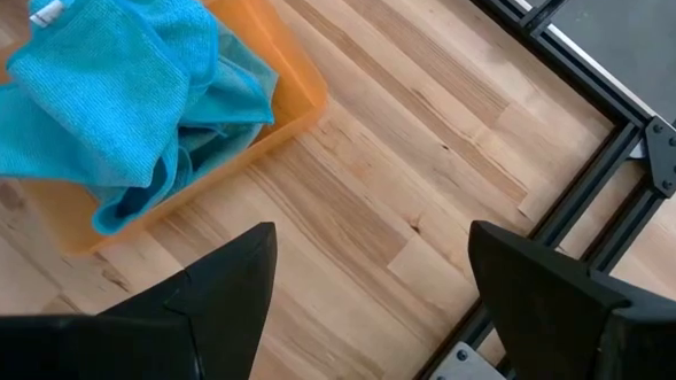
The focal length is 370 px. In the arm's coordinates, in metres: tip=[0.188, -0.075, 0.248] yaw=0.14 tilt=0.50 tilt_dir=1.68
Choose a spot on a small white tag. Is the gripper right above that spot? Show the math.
Small white tag: pixel (45, 16)
Where the gripper would land: (347, 230)
Error right in the image ≈ -0.200 m
Error up in the image ≈ 0.135 m
Image right, in the arm's axes = (cos(yaw), sin(yaw)) = (cos(0.14), sin(0.14)) = (0.990, 0.140)
Image up, in the arm's axes = (-sin(yaw), cos(yaw)) = (-0.140, 0.990)
Move = error right * image right + error up * image up = -0.200 * (0.990, 0.140) + 0.135 * (-0.140, 0.990) = (-0.217, 0.106) m
Goal = tip + move = (0.188, -0.075) + (-0.217, 0.106) = (-0.029, 0.031) m
Distance to move = sqrt((-0.217)^2 + 0.106^2) = 0.242 m
Lined up (within 0.02 m)? 0.242 >= 0.02, so no
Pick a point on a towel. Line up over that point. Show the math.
Towel: pixel (132, 105)
Where the gripper would land: (347, 230)
Error right in the image ≈ -0.160 m
Error up in the image ≈ 0.089 m
Image right, in the arm's axes = (cos(yaw), sin(yaw)) = (cos(0.14), sin(0.14)) = (0.990, 0.140)
Image up, in the arm's axes = (-sin(yaw), cos(yaw)) = (-0.140, 0.990)
Move = error right * image right + error up * image up = -0.160 * (0.990, 0.140) + 0.089 * (-0.140, 0.990) = (-0.171, 0.066) m
Goal = tip + move = (0.188, -0.075) + (-0.171, 0.066) = (0.017, -0.009) m
Distance to move = sqrt((-0.171)^2 + 0.066^2) = 0.183 m
Already lined up (within 0.02 m)? 0.183 >= 0.02, so no
